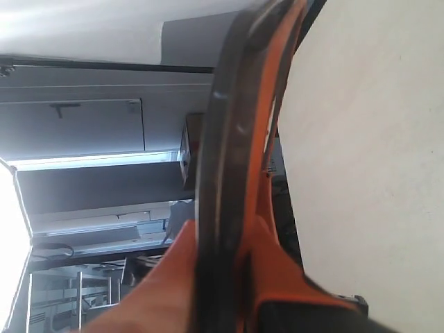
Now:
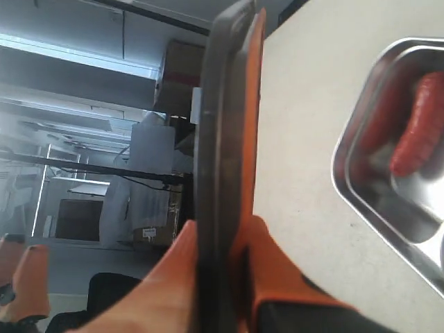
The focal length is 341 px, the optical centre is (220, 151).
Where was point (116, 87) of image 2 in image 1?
[141, 183]
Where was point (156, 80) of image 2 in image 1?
[180, 160]
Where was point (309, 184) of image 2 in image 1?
[432, 114]
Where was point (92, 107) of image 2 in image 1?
[118, 216]
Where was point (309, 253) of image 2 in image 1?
out of view
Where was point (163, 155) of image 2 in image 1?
hidden
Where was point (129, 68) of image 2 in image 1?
[151, 157]
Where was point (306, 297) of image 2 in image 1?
on the gripper
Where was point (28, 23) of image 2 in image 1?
[53, 140]
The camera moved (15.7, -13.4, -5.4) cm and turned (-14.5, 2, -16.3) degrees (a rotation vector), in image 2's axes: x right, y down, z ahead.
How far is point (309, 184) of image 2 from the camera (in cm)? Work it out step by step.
Same point in image 1: (432, 114)
Lens distortion: small
Without the rotation = (432, 114) rotated by (14.5, -2, 16.3) degrees = (438, 88)
Disparity in x = 438 − 309 = 129 px
Pixels from centre = 438 − 220 = 218 px
Depth = (focal length × move right − pixels from centre × move ahead) / disparity = (341 × 15.7 − 218 × (-5.4)) / 129 = (5353.7 − (-1177.2)) / 129 = 6530.9 / 129 = 50.6 cm
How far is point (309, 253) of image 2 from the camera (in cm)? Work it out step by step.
Same point in image 1: out of view, so can't triangulate
Depth by eye ≈ 47.3 cm
